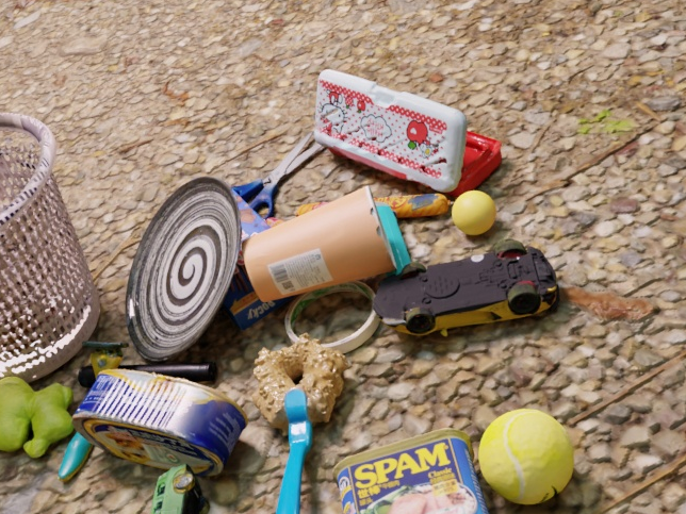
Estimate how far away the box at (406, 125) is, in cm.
97.6
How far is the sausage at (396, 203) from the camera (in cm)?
95.2
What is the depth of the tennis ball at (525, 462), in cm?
67.6
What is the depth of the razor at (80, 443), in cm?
85.1
